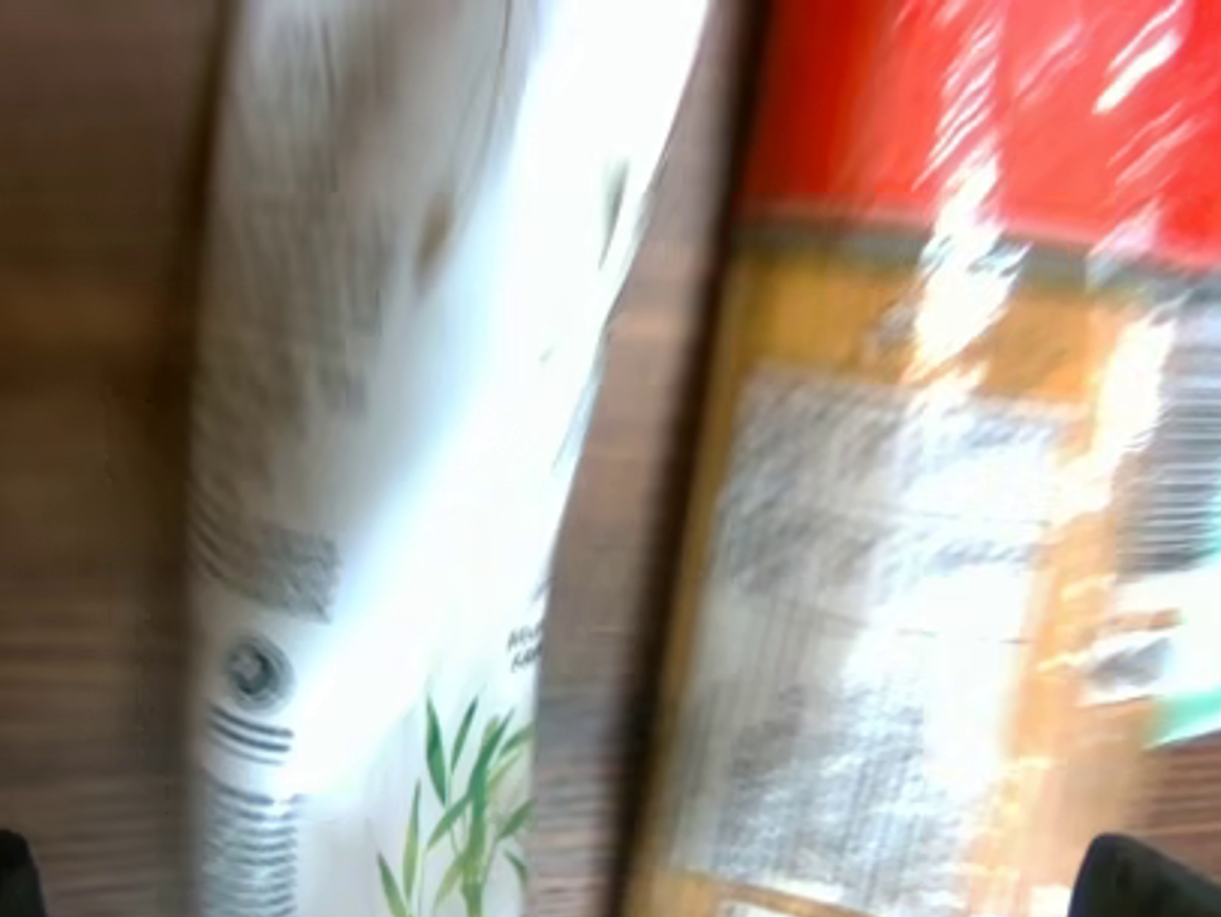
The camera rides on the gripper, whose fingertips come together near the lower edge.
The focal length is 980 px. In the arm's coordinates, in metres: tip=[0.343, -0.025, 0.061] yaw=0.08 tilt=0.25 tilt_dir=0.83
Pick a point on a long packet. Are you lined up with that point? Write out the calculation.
Long packet: pixel (1030, 154)
Where the gripper would land: (483, 717)
Error right in the image ≈ 0.066 m
Error up in the image ≈ 0.073 m
Image right, in the arm's axes = (cos(yaw), sin(yaw)) = (cos(0.08), sin(0.08)) = (0.997, 0.080)
Image up, in the arm's axes = (-sin(yaw), cos(yaw)) = (-0.080, 0.997)
Move = error right · image right + error up · image up = 0.066 · (0.997, 0.080) + 0.073 · (-0.080, 0.997) = (0.060, 0.078) m
New position = tip + move = (0.343, -0.025) + (0.060, 0.078) = (0.403, 0.053) m
Length of the move = √(0.060² + 0.078²) = 0.098 m
Lined up (within 0.02 m)? 0.098 ≥ 0.02, so no
